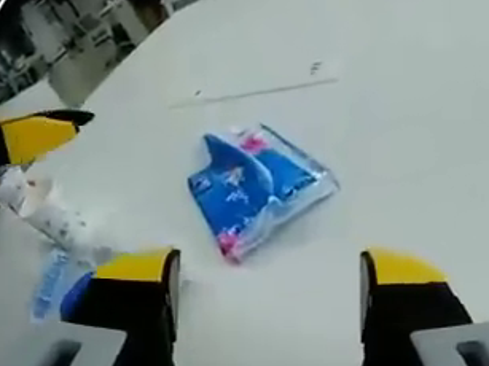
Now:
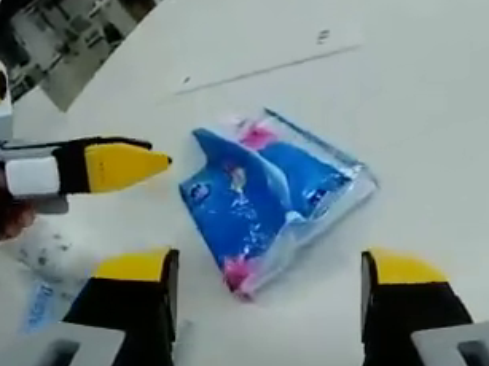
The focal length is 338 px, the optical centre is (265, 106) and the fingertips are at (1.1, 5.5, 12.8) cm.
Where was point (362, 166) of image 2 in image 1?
[328, 171]
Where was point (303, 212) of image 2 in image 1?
[280, 198]
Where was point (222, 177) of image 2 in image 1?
[224, 173]
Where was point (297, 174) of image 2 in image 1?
[280, 174]
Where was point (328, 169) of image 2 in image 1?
[303, 172]
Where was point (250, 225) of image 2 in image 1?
[243, 210]
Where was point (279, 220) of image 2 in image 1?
[263, 204]
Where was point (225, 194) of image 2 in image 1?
[225, 187]
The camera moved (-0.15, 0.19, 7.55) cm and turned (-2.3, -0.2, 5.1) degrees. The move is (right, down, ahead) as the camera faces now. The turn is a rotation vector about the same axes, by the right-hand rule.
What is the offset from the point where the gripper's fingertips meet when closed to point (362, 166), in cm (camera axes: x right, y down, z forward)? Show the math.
Same point in image 1: (328, 171)
Lens distortion: small
With the camera's turn undone = (328, 171) rotated by (2.3, 0.2, -5.1) degrees = (334, 151)
Shift in x = 334 - 362 = -28 px
Pixels from centre = 334 - 265 = 69 px
Depth = (focal length × move right - pixels from centre × move ahead) / shift = (338 × (-0.15) - 69 × 7.55) / (-28) = (-50.7 - 520.95) / (-28) = -571.65 / (-28) = 20.4 cm
Right of the camera ≈ 6.1 cm
Down from the camera ≈ 3.8 cm
Offset = (right, down, depth) - fingertips = (6.1, 3.8, 20.4) - (1.1, 5.5, 12.8) = (5.0, -1.7, 7.6) cm
Between the fingers? no
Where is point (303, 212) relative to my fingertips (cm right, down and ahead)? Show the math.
Same point in image 1: (280, 198)
Lens distortion: small
With the camera's turn undone = (280, 198) rotated by (2.3, 0.2, -5.1) degrees = (288, 182)
Shift in y = 182 - 212 = -30 px
Pixels from centre = 182 - 106 = 76 px
Depth = (focal length × move down - pixels from centre × move ahead) / shift = (338 × 0.19 - 76 × 7.55) / (-30) = (64.22 - 573.8) / (-30) = -509.58 / (-30) = 17.0 cm
Right of the camera ≈ 2.0 cm
Down from the camera ≈ 5.5 cm
Offset = (right, down, depth) - fingertips = (2.0, 5.5, 17.0) - (1.1, 5.5, 12.8) = (0.9, 0.0, 4.2) cm
Between the fingers? no
